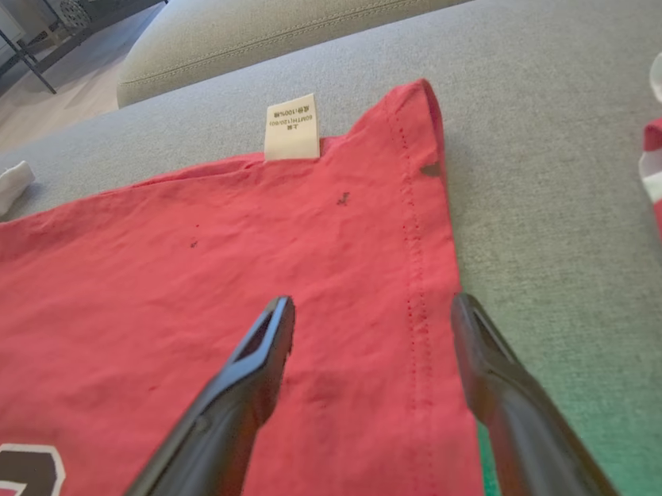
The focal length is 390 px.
From the image, the width of the care label is estimated at 2.7 cm.
